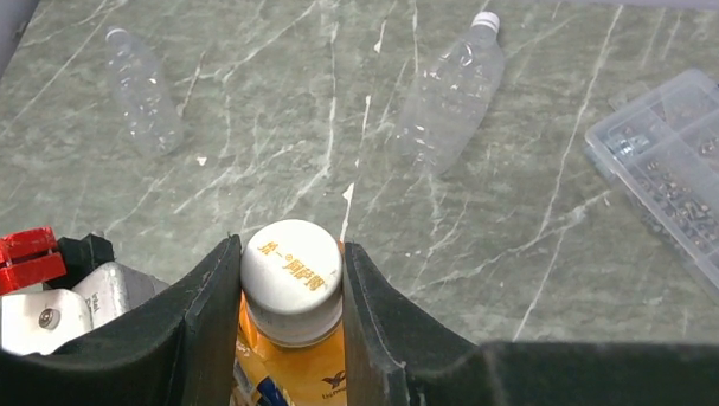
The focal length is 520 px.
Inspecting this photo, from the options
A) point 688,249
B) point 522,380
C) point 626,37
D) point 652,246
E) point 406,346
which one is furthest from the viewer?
point 626,37

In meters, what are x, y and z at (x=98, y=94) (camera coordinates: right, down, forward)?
(-0.337, -0.141, 0.631)

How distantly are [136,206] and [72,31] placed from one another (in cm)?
29.9

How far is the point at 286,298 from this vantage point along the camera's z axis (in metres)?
0.142

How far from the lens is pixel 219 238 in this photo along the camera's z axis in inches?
21.75

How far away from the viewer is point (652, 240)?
527mm

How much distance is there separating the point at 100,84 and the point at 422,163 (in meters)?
0.427

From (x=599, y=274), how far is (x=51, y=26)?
0.753m

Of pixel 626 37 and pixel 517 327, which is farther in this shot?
pixel 626 37

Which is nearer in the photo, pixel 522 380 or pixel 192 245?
pixel 522 380

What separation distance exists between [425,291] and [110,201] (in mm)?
370

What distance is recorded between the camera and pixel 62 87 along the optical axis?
0.638 meters

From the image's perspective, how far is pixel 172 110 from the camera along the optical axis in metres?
0.612

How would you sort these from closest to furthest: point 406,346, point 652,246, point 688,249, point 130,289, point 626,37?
point 406,346
point 130,289
point 688,249
point 652,246
point 626,37

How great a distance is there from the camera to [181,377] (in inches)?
3.18

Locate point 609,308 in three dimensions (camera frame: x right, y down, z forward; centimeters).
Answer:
(23.3, 9.9, 50.7)

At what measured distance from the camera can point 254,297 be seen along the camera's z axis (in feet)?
0.469

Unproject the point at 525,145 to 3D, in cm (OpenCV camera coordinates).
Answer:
(17.7, -6.3, 57.1)

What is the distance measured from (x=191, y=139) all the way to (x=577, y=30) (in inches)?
18.61

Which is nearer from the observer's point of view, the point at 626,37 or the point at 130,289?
the point at 130,289

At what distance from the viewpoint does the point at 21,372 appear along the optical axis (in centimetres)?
3.9

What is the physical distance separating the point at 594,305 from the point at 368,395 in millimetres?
487

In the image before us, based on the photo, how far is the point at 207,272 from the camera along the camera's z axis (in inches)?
4.45
